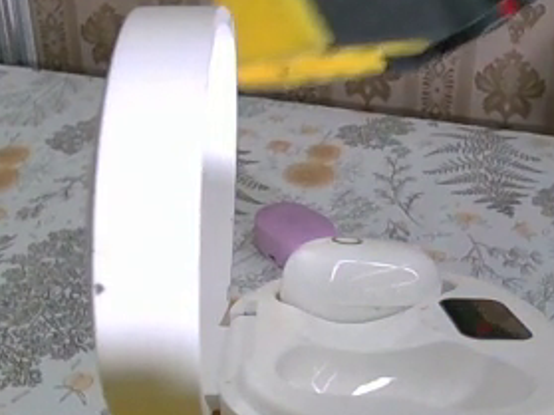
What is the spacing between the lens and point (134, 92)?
2.43 inches

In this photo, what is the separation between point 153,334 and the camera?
6.5 centimetres

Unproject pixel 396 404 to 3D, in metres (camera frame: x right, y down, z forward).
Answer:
(0.010, 0.017, 0.067)

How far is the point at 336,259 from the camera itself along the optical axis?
0.10m

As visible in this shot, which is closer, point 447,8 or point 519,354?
point 519,354

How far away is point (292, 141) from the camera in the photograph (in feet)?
2.21

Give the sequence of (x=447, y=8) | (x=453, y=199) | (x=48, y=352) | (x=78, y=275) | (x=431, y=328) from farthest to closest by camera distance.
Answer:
(x=453, y=199)
(x=78, y=275)
(x=48, y=352)
(x=447, y=8)
(x=431, y=328)

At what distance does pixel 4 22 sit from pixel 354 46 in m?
0.74

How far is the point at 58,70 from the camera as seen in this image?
886mm

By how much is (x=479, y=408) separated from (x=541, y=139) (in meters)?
0.64

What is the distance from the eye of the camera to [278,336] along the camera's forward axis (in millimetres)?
81

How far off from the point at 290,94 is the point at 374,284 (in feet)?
2.29

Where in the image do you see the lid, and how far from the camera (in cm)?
(165,211), 5.9 cm

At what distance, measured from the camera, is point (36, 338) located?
460 mm

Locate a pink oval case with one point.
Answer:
(288, 231)

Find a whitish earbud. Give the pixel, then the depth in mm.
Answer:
(354, 276), 92 mm

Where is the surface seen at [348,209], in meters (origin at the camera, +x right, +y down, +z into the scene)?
(0.053, 0.001, 0.573)

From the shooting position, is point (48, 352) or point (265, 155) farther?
point (265, 155)

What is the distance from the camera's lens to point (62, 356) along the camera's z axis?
1.463 ft

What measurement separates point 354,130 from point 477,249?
0.684ft
